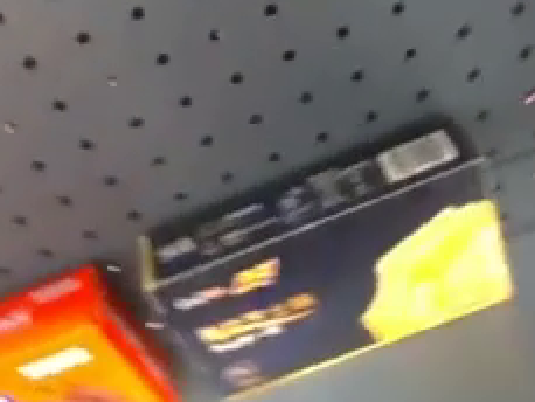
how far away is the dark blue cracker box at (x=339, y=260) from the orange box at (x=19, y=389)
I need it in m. Roughly 0.172 m in a straight line.
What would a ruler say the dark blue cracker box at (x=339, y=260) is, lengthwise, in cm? Around 16.3 cm long.
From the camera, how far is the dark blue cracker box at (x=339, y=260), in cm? Estimated at 35.3 cm.
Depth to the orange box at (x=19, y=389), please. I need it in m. 0.384 m from the camera.
